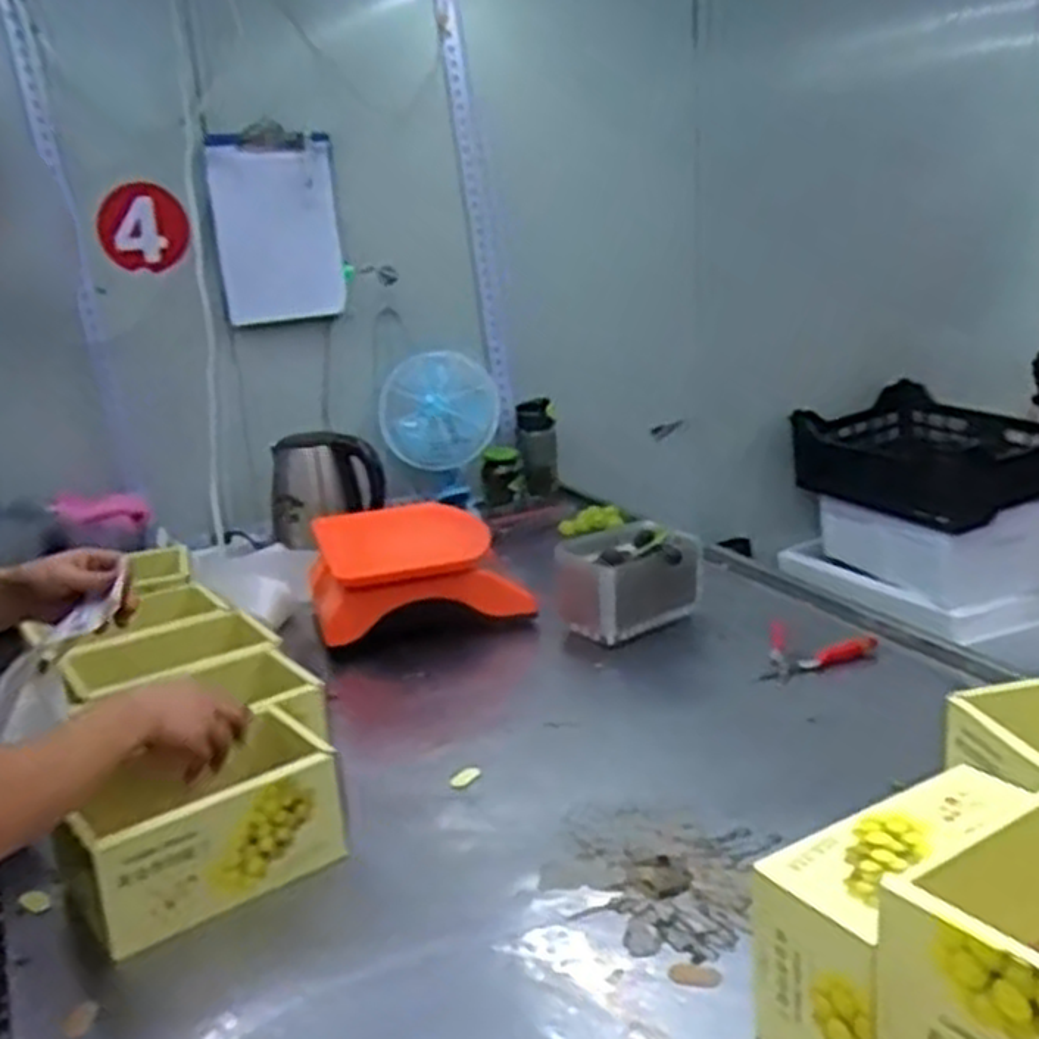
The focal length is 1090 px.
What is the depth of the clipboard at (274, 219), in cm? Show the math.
Endpoints: (237, 134), (259, 325)
True span ≈ 29.3 cm
Span in the image = √((259 − 237)² + (325 − 134)²) = 192 px
Depth = focal length × true span / span in the image = 1090 × 29.3 / 192 = 166.3 cm
